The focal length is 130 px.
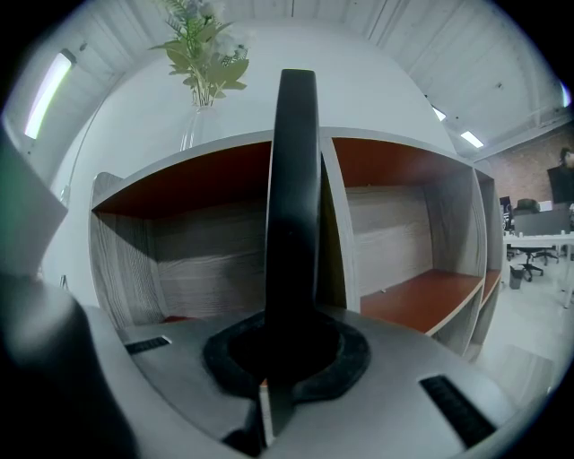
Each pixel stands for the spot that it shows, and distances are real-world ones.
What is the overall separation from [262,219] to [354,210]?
0.162 meters

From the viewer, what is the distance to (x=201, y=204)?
0.197m

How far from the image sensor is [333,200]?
0.091 meters

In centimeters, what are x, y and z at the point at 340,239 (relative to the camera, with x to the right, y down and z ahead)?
(3.6, 0.6, 9.0)

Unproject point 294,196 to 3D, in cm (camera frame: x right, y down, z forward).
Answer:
(0.4, -1.9, 7.6)

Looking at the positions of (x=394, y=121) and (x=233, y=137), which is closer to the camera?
(x=233, y=137)

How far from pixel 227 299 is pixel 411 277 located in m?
0.372

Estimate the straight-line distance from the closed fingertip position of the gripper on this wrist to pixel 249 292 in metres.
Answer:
0.133

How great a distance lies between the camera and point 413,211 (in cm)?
23.2

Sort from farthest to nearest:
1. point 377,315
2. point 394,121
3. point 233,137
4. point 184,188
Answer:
point 394,121 > point 377,315 > point 184,188 > point 233,137

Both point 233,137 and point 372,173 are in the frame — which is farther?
point 372,173

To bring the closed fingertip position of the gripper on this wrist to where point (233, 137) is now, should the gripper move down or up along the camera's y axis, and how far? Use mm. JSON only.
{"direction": "up", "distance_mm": 124}

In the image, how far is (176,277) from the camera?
0.676 feet

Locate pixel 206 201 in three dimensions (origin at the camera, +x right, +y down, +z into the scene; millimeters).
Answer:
(-125, -45, 187)

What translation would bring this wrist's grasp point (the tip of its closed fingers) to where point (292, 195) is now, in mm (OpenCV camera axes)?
(10, -73, -30)

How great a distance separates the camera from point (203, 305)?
207 millimetres

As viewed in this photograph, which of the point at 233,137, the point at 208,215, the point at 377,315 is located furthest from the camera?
the point at 208,215

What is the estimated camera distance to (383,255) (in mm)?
223

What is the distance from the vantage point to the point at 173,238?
0.210 metres

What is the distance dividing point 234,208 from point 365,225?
9.13 inches

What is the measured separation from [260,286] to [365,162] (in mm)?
233

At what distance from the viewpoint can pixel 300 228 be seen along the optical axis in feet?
0.250

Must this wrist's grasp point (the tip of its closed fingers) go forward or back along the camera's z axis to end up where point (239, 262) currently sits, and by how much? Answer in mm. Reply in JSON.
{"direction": "forward", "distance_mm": 110}

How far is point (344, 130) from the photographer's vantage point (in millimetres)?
91

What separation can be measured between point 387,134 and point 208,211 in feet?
0.879

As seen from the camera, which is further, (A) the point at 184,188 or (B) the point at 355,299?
(A) the point at 184,188

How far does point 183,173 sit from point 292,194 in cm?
10.7
